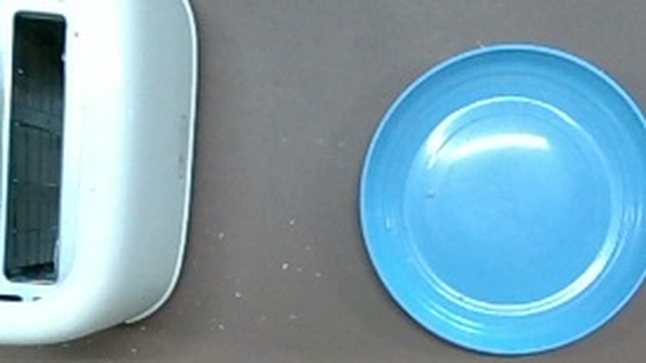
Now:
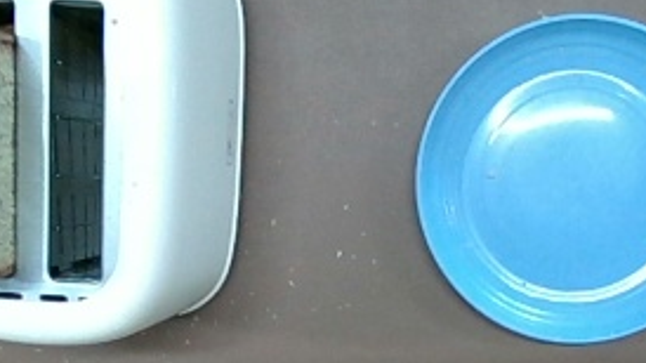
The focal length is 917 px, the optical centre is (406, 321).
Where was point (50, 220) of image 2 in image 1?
[7, 223]
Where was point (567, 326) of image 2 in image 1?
[501, 338]
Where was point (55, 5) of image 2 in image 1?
[18, 17]
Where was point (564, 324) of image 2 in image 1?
[499, 335]
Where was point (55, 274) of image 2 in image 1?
[9, 276]
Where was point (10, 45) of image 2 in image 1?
out of view
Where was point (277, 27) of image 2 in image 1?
[228, 48]
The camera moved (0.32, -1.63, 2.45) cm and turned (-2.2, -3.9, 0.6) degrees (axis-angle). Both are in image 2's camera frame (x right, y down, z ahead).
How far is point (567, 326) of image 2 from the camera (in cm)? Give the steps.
Match in image 1: (501, 338)
Lens distortion: small
Without the rotation = (501, 338) rotated by (2.2, 3.9, -0.6) degrees = (565, 301)
Disparity in y = 301 - 326 = -25 px
Pixels from centre = 301 - 321 = -20 px
Depth = (focal length * move down - pixels from centre * move ahead) / disparity = (917 * (-1.63) - (-20) * 2.45) / (-25) = (-1494.71 - (-49)) / (-25) = -1445.71 / (-25) = 57.8 cm
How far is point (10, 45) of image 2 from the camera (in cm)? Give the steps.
Match in image 1: out of view, so can't triangulate
Depth ~ 41.4 cm
